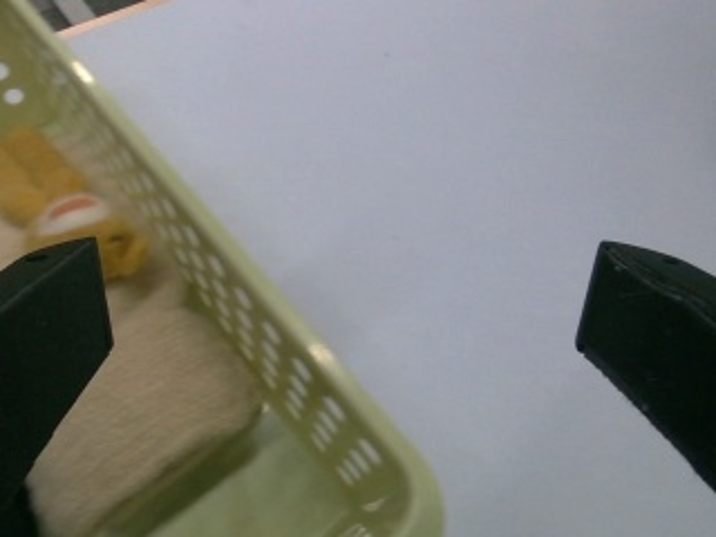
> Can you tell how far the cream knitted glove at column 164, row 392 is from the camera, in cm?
15.9 cm.
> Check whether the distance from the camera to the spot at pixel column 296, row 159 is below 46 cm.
Yes.
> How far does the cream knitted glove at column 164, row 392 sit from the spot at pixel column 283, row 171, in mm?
148 mm.
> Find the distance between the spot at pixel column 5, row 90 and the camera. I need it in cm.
23.7 cm.
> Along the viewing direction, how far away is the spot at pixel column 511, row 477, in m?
0.205 m.
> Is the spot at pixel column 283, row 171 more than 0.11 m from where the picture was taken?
Yes.
